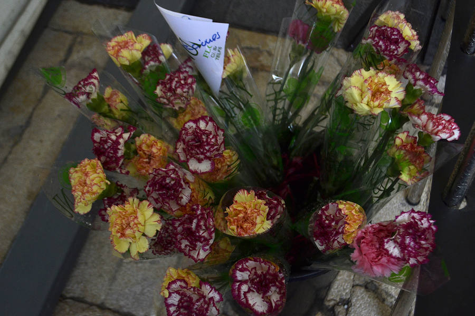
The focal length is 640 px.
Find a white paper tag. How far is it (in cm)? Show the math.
Position in the image: (200, 43)
Opposite edges: (156, 4), (220, 84)
Apparent span = sqrt((220 - 156)^2 + (84 - 4)^2) = 102 px
Physical span ≈ 12.0 cm
Depth = focal length * physical span / apparent span = 640 * 12.0 / 102 = 75.3 cm
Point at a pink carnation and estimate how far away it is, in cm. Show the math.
Position in the image: (200, 144)
Opposite edges: (195, 172), (205, 116)
Apparent span = sqrt((205 - 195)^2 + (172 - 116)^2) = 57 px
Physical span ≈ 5.9 cm
Depth = focal length * physical span / apparent span = 640 * 5.9 / 57 = 66.2 cm
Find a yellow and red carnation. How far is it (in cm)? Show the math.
Position in the image: (372, 91)
Opposite edges: (341, 90), (405, 93)
Apparent span = sqrt((405 - 341)^2 + (93 - 90)^2) = 64 px
Physical span ≈ 6.7 cm
Depth = focal length * physical span / apparent span = 640 * 6.7 / 64 = 67.0 cm
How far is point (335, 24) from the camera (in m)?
0.815
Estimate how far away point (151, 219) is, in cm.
66.5
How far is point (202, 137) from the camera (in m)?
0.657
